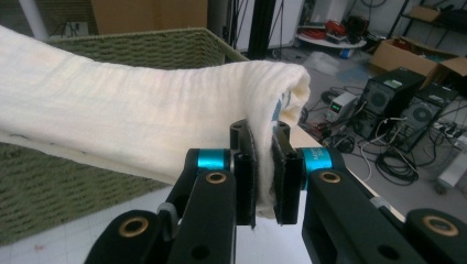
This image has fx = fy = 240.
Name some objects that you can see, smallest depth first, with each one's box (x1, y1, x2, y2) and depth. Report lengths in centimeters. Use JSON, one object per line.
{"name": "green woven basket", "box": [0, 29, 248, 245], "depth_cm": 23.7}
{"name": "black cable", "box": [376, 151, 419, 186], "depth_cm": 130.0}
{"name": "cardboard box", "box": [370, 37, 467, 87], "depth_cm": 184.0}
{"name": "black cable", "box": [321, 90, 341, 105], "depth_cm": 184.6}
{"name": "cardboard box", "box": [409, 6, 441, 22], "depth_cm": 223.2}

